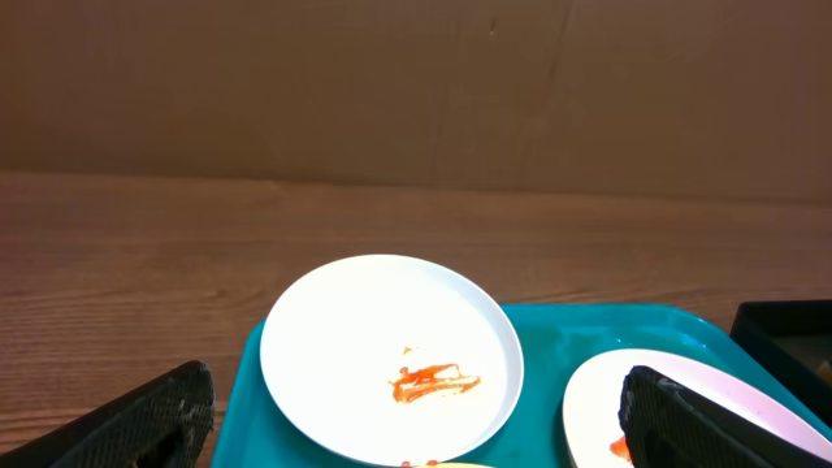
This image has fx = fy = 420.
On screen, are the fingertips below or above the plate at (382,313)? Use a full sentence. In the image, the fingertips are below the plate at (382,313).
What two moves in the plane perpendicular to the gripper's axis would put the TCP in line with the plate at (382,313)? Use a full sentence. Move the gripper 0.029 m to the left and 0.142 m down.
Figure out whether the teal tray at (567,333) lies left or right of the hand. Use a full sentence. Compared with the jaws, the teal tray is off to the right.
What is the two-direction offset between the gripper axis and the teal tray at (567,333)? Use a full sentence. The gripper should go 0.134 m to the right and 0.172 m down.
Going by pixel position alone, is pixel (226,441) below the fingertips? Yes.
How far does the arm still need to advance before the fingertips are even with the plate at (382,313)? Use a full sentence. Depth-wise, along the approach, the plate at (382,313) lies in front of the fingers by 0.216 m.
